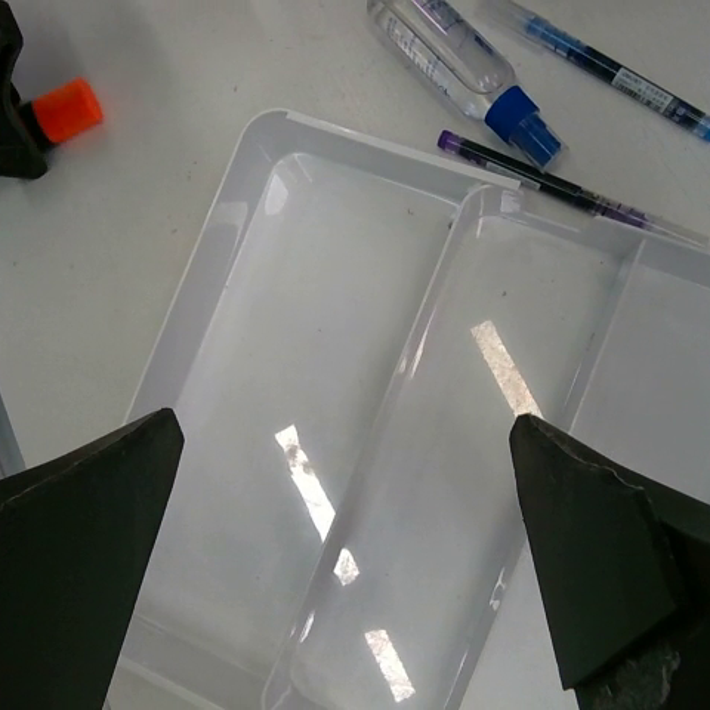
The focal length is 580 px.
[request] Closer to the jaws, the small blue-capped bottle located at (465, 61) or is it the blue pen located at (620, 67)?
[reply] The small blue-capped bottle
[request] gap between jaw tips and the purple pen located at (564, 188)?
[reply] 20.2 cm
